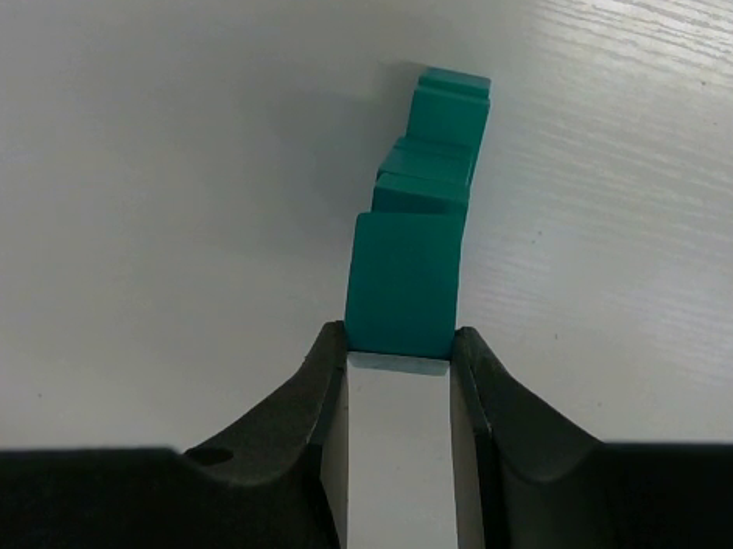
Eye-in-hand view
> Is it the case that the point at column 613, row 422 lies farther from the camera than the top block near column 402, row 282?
Yes
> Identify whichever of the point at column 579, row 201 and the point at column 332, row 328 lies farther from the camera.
point at column 579, row 201
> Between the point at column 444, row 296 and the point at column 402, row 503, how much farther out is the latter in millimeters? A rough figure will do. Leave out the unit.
182
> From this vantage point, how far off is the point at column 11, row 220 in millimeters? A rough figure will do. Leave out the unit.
295
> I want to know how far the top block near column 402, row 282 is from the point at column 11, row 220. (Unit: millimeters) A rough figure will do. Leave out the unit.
230
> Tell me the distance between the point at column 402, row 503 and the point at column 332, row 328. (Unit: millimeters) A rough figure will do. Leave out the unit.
215
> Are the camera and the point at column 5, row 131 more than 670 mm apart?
No
